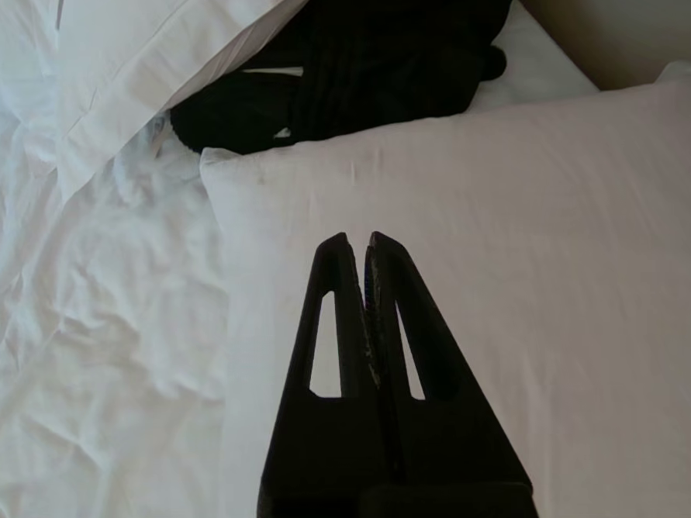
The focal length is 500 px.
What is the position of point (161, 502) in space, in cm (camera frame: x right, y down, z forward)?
(-16.0, 21.1, 42.1)

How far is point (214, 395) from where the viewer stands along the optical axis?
1.494 ft

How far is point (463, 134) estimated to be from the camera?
0.338 metres

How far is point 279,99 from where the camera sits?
0.539 m

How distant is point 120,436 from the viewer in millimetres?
457

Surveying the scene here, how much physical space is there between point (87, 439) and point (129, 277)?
17.0 centimetres

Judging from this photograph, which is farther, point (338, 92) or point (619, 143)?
point (338, 92)

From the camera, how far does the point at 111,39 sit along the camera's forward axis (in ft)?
1.487

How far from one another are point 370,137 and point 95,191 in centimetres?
40.6

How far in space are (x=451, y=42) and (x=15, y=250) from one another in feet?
1.825

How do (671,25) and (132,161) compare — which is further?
(132,161)

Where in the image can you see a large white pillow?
[496, 298]

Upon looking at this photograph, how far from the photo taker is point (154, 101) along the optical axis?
482mm

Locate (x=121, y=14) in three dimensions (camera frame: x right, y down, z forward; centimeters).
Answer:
(-20.1, -21.9, 44.1)

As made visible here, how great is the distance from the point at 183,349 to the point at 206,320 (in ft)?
0.117

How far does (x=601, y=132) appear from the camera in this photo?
0.328m

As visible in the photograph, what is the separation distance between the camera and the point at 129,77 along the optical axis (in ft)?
1.529
